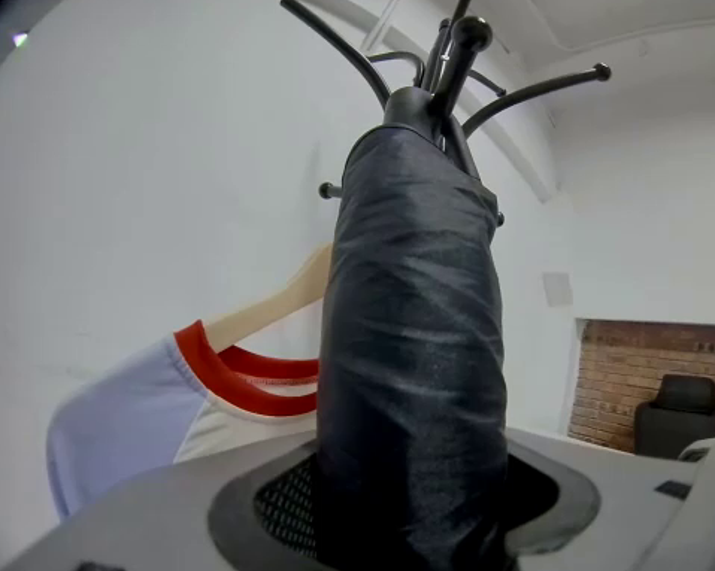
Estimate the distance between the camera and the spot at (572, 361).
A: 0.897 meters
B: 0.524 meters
A: 0.897 meters
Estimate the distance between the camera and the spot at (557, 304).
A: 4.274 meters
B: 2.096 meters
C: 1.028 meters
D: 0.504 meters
C: 1.028 meters
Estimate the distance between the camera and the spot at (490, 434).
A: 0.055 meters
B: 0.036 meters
A: 0.055 meters
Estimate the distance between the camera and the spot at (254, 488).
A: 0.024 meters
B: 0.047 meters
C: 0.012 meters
B: 0.047 meters
